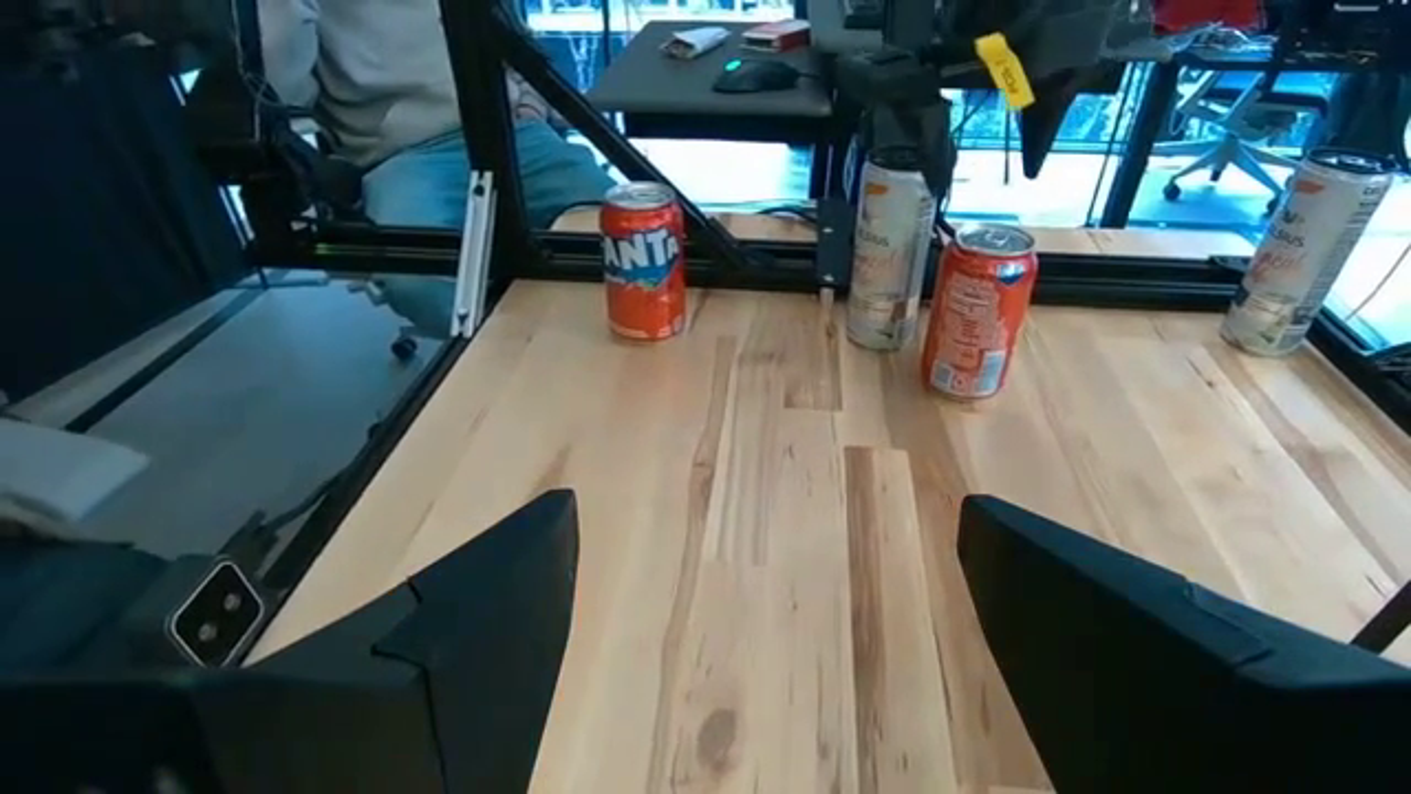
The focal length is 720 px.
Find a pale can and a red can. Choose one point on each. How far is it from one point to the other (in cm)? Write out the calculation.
Pale can: at (1339, 184), depth ≈ 51.5 cm
Red can: at (640, 221), depth ≈ 54.5 cm
Offset across the image ≈ 51.2 cm
Depth offset = 54.5 - 51.5 = 3.0 cm
Straight-line distance = sqrt(offset across the image^2 + depth offset^2) = sqrt(51.2^2 + 3.0^2) = 51.3 cm
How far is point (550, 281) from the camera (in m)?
0.710
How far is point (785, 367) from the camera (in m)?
0.588
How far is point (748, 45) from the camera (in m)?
1.191
